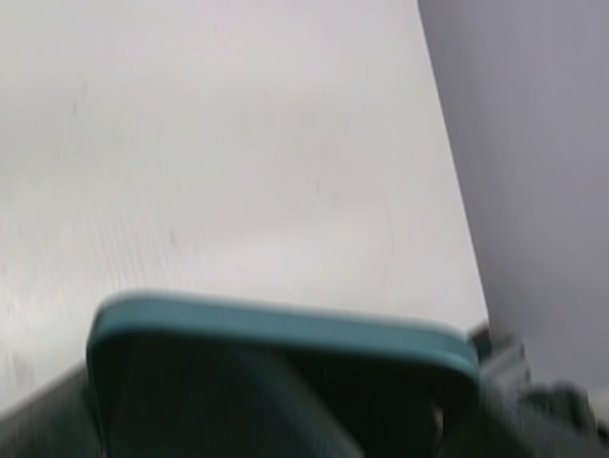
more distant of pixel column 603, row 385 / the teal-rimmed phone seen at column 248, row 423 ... Pixel column 603, row 385
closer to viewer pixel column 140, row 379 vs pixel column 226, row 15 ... Pixel column 140, row 379
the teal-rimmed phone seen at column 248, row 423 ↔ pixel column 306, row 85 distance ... 45.8 centimetres
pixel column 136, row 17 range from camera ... 44.8 centimetres
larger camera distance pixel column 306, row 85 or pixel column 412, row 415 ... Pixel column 306, row 85
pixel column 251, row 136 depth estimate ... 50.6 centimetres
